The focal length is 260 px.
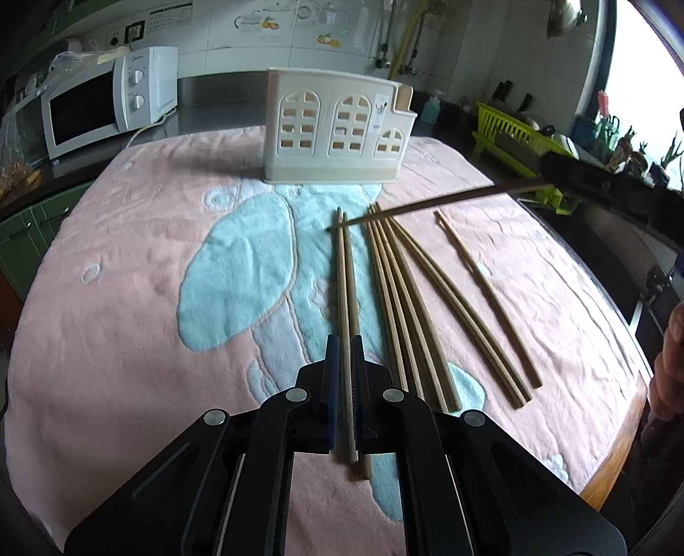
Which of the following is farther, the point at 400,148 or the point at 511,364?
the point at 400,148

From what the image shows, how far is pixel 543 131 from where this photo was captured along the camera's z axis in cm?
48.9

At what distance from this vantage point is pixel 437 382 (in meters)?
0.158

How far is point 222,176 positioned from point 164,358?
9.83 inches

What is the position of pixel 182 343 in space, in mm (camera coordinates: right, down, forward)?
(-108, 45, 148)

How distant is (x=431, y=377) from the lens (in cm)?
16.0

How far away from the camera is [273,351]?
16.2cm

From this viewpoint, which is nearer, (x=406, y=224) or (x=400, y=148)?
(x=406, y=224)

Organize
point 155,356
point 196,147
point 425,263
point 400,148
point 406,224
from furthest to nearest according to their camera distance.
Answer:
point 196,147
point 400,148
point 406,224
point 425,263
point 155,356

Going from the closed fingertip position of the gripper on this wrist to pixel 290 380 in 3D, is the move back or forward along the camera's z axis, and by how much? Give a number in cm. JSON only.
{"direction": "forward", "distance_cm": 2.1}

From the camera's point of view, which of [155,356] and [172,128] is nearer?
[155,356]

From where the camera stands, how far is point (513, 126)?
1.910 feet

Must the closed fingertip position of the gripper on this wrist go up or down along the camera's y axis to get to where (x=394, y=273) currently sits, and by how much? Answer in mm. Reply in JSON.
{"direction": "up", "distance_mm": 37}

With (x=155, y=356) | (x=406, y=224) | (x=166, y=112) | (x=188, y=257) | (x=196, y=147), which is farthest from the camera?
(x=166, y=112)

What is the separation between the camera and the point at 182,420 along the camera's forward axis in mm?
115

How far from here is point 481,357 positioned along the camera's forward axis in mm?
184

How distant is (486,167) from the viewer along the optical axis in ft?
2.039

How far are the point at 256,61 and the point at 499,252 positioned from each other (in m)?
1.033

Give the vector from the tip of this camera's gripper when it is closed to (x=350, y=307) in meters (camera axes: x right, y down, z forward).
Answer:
(0.005, -0.011, 0.066)

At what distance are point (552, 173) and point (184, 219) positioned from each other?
0.302 metres

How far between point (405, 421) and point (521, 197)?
678mm

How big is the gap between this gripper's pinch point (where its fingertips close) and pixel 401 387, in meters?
0.058

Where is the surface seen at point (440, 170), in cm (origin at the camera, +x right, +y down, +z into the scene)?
(18.3, -20.1, 45.0)

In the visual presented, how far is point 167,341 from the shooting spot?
0.146 m

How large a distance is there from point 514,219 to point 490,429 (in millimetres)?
427

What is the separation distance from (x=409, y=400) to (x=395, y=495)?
0.303ft

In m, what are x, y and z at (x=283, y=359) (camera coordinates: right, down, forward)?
(-0.039, 0.053, 0.160)
